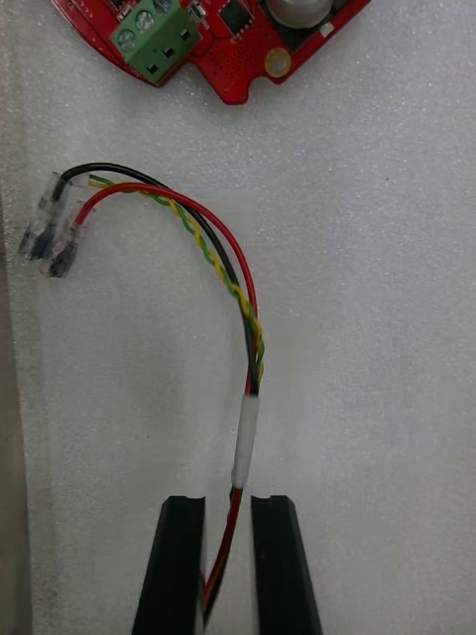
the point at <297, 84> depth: 9.7 centimetres
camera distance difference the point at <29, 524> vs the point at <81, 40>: 3.7 centimetres
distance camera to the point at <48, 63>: 9.4 centimetres
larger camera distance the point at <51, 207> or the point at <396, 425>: the point at <396, 425>
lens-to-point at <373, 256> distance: 10.9 centimetres
